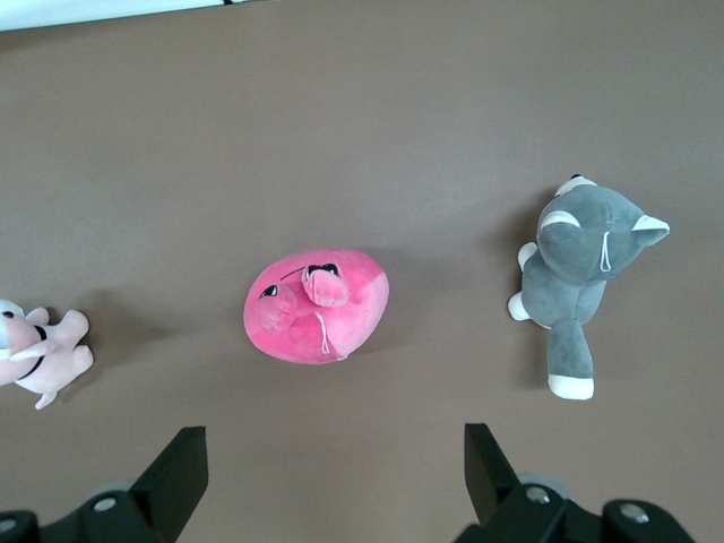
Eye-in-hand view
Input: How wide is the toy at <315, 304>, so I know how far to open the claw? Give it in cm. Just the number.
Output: 17.2
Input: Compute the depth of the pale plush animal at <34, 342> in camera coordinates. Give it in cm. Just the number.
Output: 55.0
